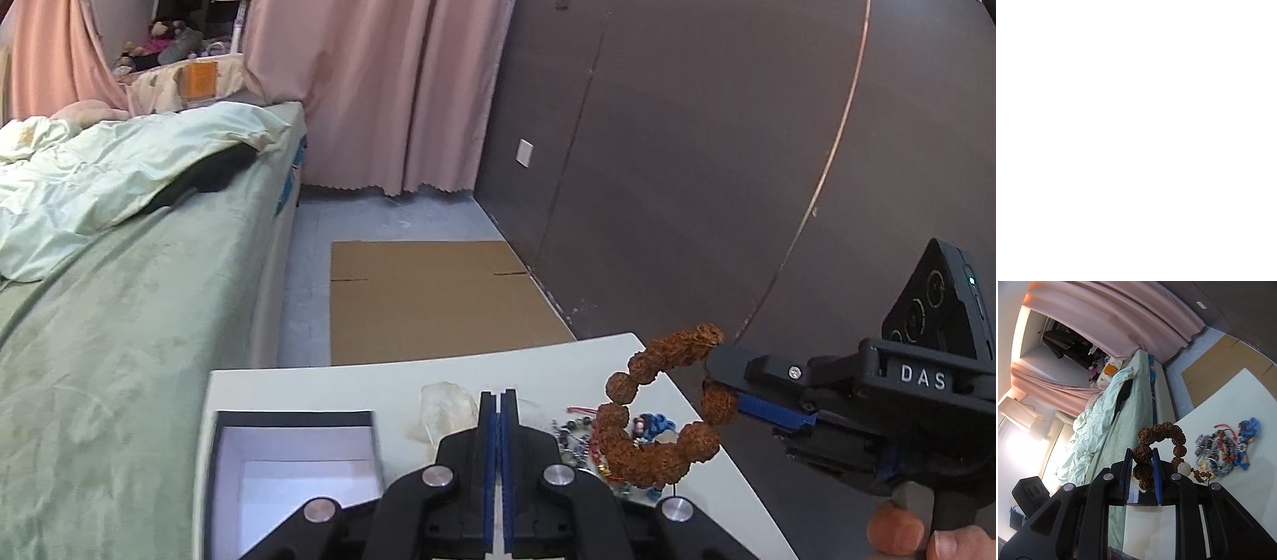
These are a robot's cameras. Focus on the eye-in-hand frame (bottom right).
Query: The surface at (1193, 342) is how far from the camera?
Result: 1.3 metres
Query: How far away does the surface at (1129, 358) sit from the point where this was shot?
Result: 1.5 metres
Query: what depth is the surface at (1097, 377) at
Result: 2.3 metres
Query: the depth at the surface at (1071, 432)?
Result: 2.4 metres
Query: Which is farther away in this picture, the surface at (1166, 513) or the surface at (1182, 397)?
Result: the surface at (1182, 397)
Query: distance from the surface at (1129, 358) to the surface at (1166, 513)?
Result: 1.6 metres
